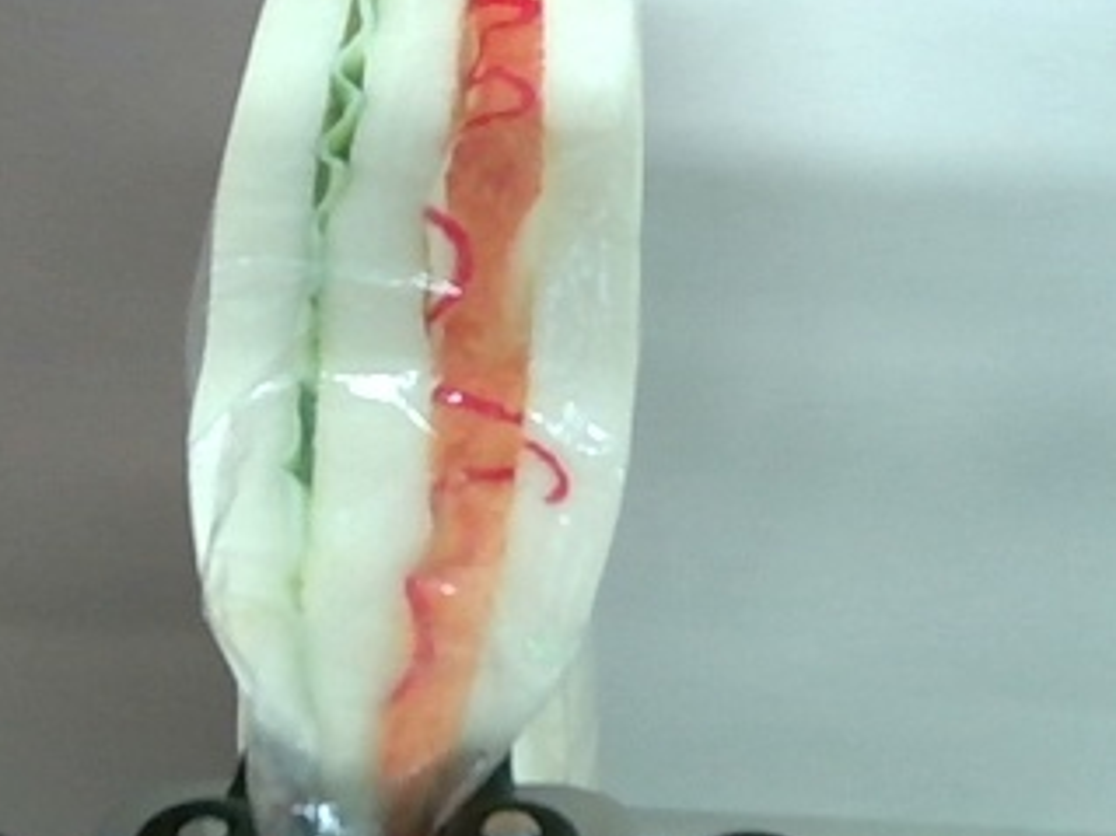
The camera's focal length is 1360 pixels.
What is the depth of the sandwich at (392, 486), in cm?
13.3
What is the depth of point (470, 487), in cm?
12.8
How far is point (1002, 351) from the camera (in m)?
0.30
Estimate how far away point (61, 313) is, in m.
0.31
